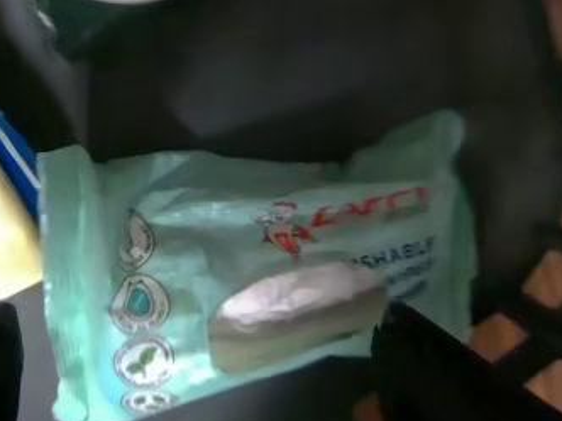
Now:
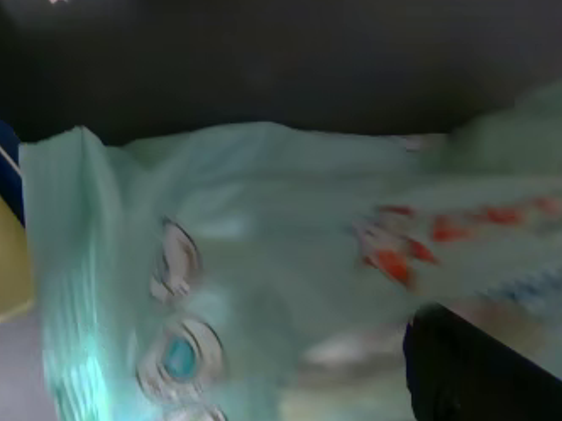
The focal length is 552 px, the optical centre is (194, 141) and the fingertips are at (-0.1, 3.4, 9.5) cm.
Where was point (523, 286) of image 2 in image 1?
[378, 258]
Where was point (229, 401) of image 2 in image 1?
[173, 335]
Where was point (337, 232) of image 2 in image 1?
[248, 221]
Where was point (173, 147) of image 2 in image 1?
[138, 165]
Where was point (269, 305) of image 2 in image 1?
[201, 267]
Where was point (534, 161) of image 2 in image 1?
[381, 173]
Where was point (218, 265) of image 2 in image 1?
[166, 241]
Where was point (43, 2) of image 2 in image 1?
[54, 69]
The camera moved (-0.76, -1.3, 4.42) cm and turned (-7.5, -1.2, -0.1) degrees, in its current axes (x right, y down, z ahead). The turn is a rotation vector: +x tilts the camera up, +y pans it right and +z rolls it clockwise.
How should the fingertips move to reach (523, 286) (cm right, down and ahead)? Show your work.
Match in image 1: (378, 258)
Lens distortion: small
Without the rotation = (378, 258) rotated by (7.5, 1.2, 0.1) degrees = (387, 185)
Shift in x = 387 - 523 = -136 px
Pixels from centre = 387 - 194 = 193 px
Depth = (focal length * move right - pixels from centre * move ahead) / shift = (552 * (-0.76) - 193 * 4.42) / (-136) = (-419.52 - 853.06) / (-136) = -1272.58 / (-136) = 9.4 cm
Right of the camera = (x - centre x) * depth / focal length = (523 - 194) * 9.4 / 552 = 5.6 cm
Down from the camera = (y - centre y) * depth / focal length = (286 - 141) * 9.4 / 552 = 2.5 cm
Offset = (right, down, depth) - fingertips = (5.6, 2.5, 9.4) - (-0.1, 3.4, 9.5) = (5.7, -0.9, -0.1) cm
Between the fingers? no
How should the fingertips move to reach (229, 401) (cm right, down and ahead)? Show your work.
Match in image 1: (173, 335)
Lens distortion: small
Without the rotation = (173, 335) rotated by (7.5, 1.2, 0.1) degrees = (185, 257)
Shift in y = 257 - 401 = -144 px
Pixels from centre = 257 - 141 = 116 px
Depth = (focal length * move down - pixels from centre * move ahead) / shift = (552 * (-1.3) - 116 * 4.42) / (-144) = (-717.6 - 512.72) / (-144) = -1230.32 / (-144) = 8.5 cm
Right of the camera = (x - centre x) * depth / focal length = (229 - 194) * 8.5 / 552 = 0.5 cm
Down from the camera = (y - centre y) * depth / focal length = (401 - 141) * 8.5 / 552 = 4.0 cm
Offset = (right, down, depth) - fingertips = (0.5, 4.0, 8.5) - (-0.1, 3.4, 9.5) = (0.6, 0.6, -1.0) cm
Between the fingers? yes
